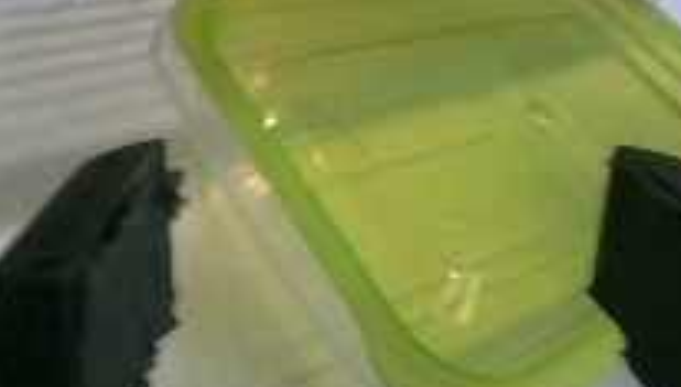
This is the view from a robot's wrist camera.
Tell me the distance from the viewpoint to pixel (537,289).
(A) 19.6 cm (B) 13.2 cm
A
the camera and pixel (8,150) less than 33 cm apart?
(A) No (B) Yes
B
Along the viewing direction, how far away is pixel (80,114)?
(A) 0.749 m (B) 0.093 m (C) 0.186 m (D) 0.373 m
C
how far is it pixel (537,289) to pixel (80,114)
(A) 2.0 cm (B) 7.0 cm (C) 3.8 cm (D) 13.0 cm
D
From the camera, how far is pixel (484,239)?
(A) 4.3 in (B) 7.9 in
B
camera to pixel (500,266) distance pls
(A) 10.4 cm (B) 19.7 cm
B
